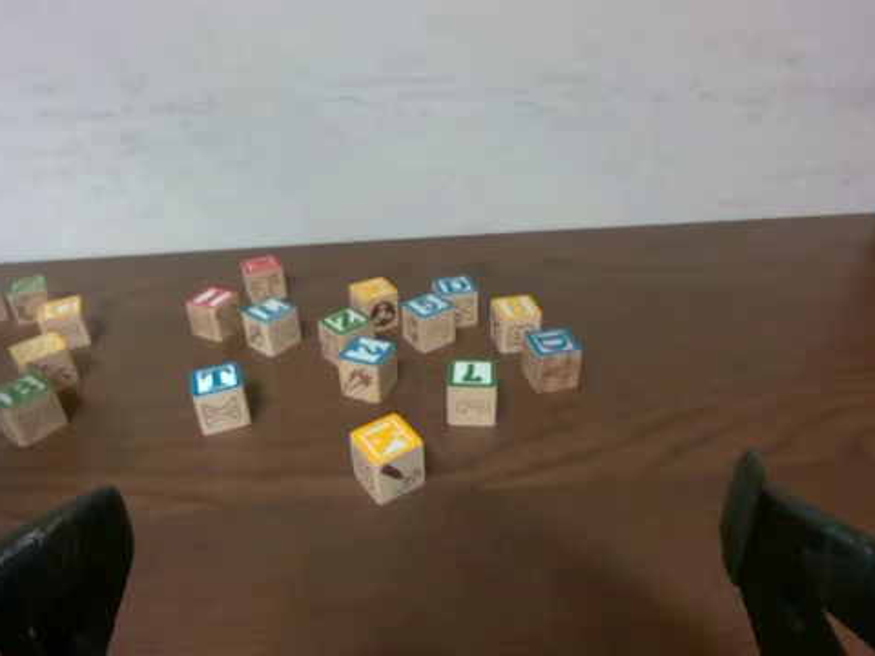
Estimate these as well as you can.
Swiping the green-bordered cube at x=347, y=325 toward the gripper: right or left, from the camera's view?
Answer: right
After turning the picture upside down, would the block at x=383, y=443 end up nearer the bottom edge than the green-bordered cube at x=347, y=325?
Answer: no
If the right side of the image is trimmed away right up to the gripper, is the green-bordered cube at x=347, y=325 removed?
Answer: no
